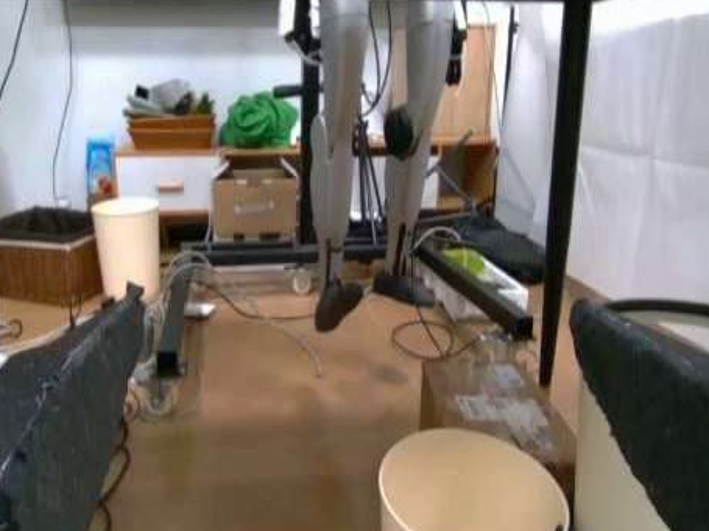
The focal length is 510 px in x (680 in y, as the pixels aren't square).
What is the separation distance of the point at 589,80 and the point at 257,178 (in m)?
1.29

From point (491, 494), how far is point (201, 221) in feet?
6.15

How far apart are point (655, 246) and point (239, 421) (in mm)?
1328

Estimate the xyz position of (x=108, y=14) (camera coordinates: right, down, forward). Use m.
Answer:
(-1.152, -0.880, 2.299)

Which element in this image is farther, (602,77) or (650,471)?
(602,77)

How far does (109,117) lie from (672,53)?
2257 mm

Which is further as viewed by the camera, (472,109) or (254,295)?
(472,109)

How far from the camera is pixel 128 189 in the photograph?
2145 millimetres

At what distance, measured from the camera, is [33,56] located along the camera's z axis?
2258 millimetres

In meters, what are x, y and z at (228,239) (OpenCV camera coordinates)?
(-0.541, -0.084, 2.123)

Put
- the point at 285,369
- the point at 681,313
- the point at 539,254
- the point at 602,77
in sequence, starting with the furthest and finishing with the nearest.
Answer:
the point at 539,254, the point at 602,77, the point at 285,369, the point at 681,313

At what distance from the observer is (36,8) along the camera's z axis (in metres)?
2.23

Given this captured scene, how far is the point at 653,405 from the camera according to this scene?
0.329ft

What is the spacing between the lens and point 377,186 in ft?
8.04

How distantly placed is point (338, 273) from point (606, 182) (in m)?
1.09

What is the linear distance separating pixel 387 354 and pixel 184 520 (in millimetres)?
792

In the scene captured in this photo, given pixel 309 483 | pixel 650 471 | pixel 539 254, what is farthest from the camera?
pixel 539 254

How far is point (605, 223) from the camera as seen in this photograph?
184.4 cm

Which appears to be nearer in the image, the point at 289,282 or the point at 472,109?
the point at 289,282

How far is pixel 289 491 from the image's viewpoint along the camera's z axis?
3.363ft

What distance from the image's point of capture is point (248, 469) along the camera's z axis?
42.36 inches

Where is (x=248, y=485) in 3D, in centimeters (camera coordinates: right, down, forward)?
(-22.4, 34.7, 102.9)

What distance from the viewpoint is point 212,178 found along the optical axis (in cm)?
205.7
